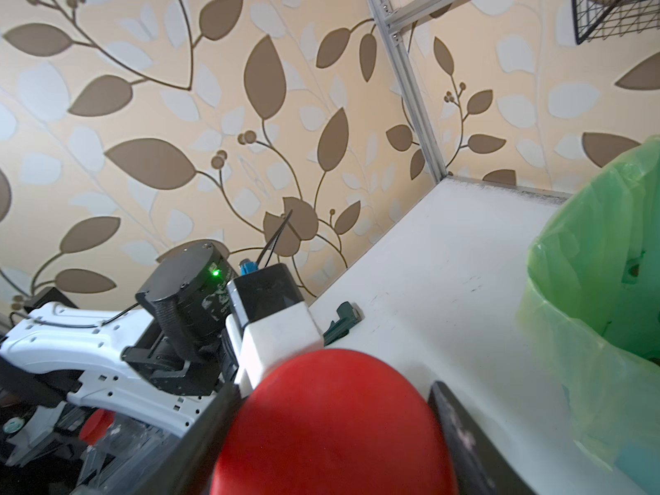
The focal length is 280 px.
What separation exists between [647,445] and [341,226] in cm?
69.0

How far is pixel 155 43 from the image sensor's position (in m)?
0.523

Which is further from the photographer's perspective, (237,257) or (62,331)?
(237,257)

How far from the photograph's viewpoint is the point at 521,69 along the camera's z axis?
516 millimetres

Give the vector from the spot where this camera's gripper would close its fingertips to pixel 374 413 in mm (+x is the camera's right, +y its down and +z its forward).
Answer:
(12, -2, -12)

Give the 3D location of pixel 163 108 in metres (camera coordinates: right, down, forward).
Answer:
(-0.337, -0.262, 0.557)

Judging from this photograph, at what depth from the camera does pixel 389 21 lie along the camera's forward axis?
0.652 metres

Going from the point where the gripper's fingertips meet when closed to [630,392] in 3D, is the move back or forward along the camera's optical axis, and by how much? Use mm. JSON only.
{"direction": "forward", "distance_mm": 65}

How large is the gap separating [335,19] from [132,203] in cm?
59.3

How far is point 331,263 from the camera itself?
0.835m

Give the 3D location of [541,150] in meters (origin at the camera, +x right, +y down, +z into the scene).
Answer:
(0.449, -0.192, 0.581)

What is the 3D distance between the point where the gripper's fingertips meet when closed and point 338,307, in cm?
58.4

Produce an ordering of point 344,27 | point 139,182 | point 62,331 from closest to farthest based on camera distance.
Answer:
point 62,331 < point 139,182 < point 344,27

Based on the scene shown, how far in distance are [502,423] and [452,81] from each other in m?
0.650

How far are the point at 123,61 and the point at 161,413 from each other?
575mm

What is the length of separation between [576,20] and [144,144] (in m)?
0.695

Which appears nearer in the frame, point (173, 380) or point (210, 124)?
point (173, 380)

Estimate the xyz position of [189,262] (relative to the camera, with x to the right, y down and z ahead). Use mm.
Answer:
(-115, 11, 229)

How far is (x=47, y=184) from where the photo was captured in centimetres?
52.4

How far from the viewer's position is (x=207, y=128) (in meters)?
0.598

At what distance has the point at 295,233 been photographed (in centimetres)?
75.9

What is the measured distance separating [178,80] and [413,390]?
2.202 ft

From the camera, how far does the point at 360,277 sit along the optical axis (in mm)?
738

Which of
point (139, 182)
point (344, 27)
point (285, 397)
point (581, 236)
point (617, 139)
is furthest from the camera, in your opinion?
point (344, 27)

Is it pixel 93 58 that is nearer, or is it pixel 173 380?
pixel 173 380

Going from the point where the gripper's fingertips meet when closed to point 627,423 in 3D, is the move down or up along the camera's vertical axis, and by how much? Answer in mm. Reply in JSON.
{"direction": "down", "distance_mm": 46}

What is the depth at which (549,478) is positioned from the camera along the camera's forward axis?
32.5 centimetres
